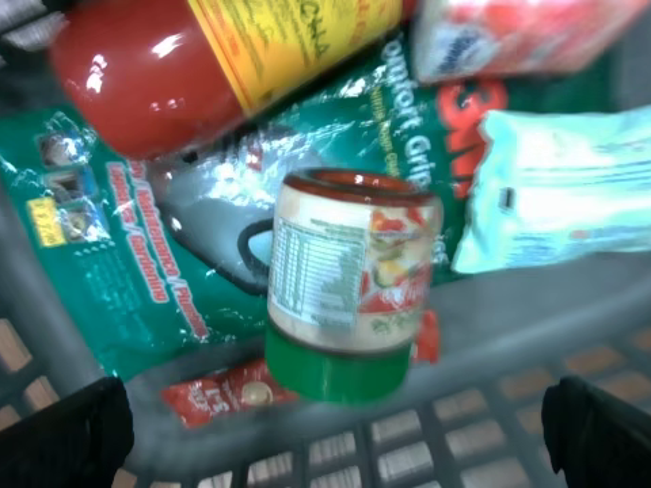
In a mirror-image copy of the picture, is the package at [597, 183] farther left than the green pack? yes
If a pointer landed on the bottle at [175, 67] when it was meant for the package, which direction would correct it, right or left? right
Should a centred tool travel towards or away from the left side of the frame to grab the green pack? towards
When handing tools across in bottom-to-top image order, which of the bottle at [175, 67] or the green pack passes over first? the green pack
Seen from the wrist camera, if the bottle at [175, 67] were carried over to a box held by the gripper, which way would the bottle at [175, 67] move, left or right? right
